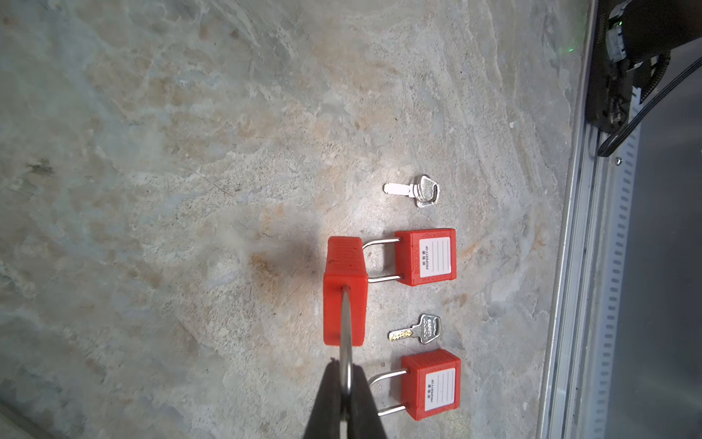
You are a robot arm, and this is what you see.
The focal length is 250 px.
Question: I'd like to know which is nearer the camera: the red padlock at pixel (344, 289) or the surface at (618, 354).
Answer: red padlock at pixel (344, 289)

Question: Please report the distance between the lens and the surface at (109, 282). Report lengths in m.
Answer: 0.134

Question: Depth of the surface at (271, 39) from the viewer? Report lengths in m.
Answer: 0.161

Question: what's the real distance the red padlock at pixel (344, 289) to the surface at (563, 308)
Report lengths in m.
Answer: 0.322

